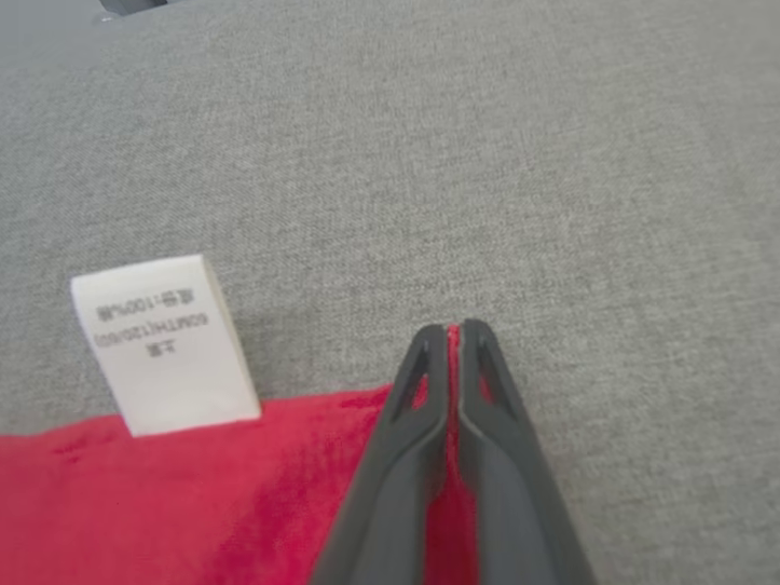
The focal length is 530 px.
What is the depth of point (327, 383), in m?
0.106
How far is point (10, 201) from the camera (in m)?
0.155
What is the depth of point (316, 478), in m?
0.093
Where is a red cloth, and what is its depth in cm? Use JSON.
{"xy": [74, 531], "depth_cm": 9.5}
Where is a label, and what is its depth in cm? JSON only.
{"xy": [151, 307], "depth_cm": 8.6}
